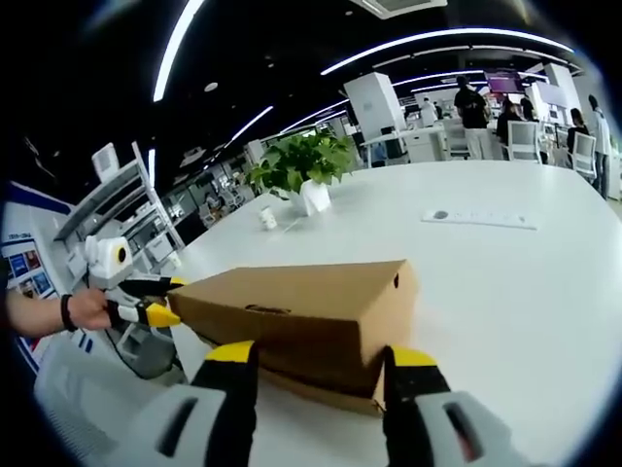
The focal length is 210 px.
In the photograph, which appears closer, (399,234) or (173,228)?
(399,234)

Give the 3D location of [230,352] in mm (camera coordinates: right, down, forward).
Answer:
(-46, 53, 89)

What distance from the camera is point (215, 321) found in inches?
5.57

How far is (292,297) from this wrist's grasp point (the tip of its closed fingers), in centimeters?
3.9

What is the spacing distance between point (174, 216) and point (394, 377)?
6.497 meters

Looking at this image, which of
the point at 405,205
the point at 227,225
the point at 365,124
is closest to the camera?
the point at 405,205

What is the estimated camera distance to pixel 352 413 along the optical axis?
16.9cm

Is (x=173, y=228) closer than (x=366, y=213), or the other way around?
(x=366, y=213)

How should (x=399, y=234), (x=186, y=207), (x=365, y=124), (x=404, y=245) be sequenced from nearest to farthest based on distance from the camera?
(x=404, y=245) < (x=399, y=234) < (x=365, y=124) < (x=186, y=207)

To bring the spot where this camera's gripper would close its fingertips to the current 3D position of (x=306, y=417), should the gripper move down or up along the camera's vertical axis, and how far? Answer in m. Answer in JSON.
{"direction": "down", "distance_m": 0.139}

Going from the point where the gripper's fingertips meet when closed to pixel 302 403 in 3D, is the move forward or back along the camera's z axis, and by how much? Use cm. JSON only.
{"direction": "forward", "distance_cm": 6.9}

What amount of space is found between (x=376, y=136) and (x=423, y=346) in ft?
18.308

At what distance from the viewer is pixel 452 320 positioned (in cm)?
21.4

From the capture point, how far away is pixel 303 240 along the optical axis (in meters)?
0.587

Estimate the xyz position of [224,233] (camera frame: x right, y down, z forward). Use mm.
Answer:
(-539, -90, 1078)

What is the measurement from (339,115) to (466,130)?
175.04 inches

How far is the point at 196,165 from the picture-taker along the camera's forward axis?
509.2 centimetres

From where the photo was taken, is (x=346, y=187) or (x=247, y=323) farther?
(x=346, y=187)

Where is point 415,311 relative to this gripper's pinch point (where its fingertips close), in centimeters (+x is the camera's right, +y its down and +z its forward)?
(12.2, 3.1, 12.6)

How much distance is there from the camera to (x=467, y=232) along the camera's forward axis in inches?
13.30

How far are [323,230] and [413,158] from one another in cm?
286.1

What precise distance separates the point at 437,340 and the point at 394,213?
0.384 meters

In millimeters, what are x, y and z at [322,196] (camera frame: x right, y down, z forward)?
(9, -197, 735)

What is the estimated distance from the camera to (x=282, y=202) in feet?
3.770

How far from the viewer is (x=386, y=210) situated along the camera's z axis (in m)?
0.556

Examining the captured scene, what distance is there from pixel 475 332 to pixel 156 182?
22.751 feet

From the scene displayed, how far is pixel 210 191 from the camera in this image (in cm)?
549.4
